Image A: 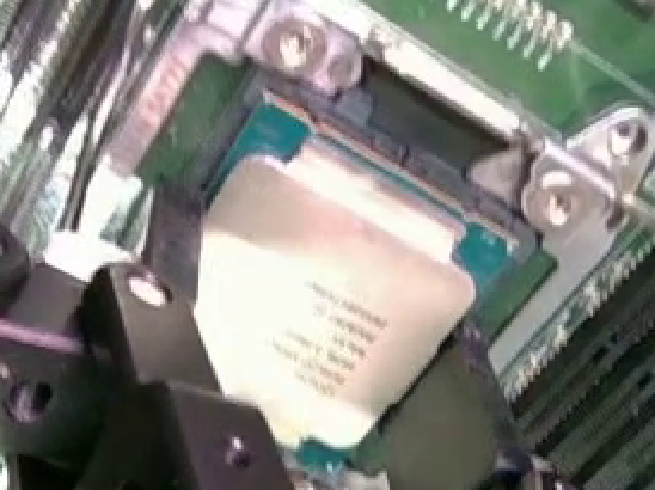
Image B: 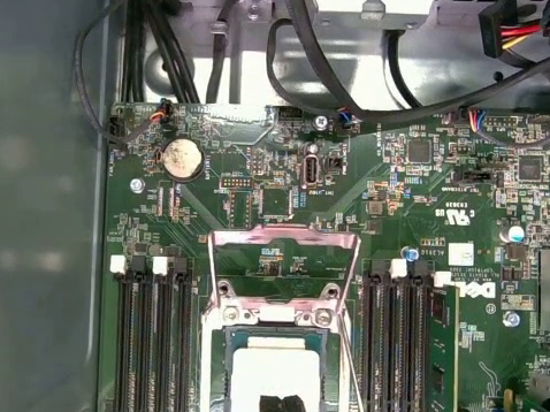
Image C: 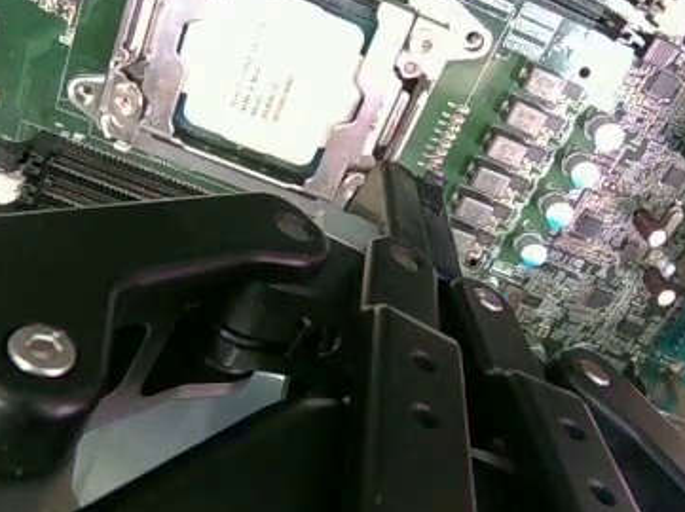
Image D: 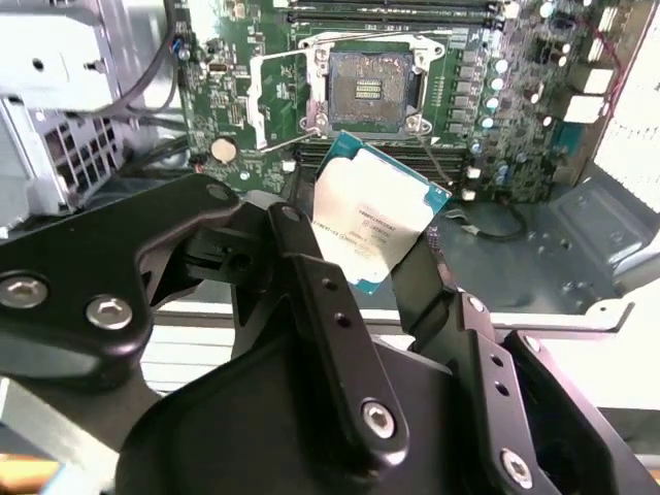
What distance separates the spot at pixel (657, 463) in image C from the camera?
around 10.2 centimetres

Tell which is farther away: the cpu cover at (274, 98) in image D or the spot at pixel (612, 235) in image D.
the cpu cover at (274, 98) in image D

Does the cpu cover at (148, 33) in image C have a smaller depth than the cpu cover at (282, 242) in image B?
yes

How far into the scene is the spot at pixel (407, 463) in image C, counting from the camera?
around 7.4 centimetres

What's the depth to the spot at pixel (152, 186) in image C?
around 22.1 centimetres

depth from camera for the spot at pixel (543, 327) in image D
around 23.2 centimetres

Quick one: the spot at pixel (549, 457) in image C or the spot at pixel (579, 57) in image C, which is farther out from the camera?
the spot at pixel (579, 57) in image C

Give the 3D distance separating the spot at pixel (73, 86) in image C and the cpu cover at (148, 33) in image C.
around 3.0 centimetres

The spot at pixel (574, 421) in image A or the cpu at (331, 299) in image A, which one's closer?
the cpu at (331, 299) in image A

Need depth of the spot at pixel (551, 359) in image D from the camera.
around 11.0 centimetres

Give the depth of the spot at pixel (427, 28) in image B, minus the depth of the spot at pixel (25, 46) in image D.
4.5 centimetres

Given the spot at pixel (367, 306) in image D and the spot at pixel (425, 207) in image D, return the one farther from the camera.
the spot at pixel (367, 306) in image D

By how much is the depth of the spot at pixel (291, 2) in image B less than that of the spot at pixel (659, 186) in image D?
6.2 centimetres

